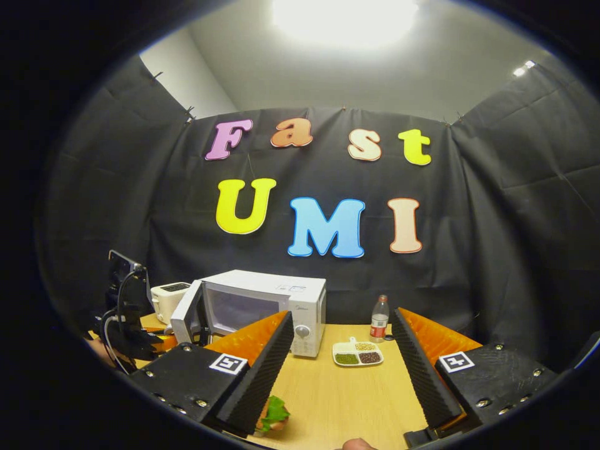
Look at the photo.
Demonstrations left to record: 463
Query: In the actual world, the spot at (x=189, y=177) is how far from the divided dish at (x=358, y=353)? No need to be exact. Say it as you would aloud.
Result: One hundred thirty centimetres.
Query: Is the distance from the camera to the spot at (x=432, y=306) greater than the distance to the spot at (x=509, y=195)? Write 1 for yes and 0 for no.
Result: 1
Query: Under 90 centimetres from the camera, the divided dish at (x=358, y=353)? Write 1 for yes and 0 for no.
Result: 1
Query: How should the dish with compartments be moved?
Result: Keep it level so nothing spills.
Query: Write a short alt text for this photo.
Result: A fisheye view of two gripper fingers over a wooden table with a microwave, in front of a black curtain with colourful letters.
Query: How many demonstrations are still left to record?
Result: There are 463 demonstrations left to record.
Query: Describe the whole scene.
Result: A gripper with two black and orange fingers reaches over a light wooden table holding a white microwave, a bottle, a divided dish of small dry food and something leafy and green. Behind the table, black cloth is hung with colourful letters spelling "Fast UMI". A bright light shines from the ceiling above.
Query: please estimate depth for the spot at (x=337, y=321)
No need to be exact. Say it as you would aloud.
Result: Eighty-three centimetres.
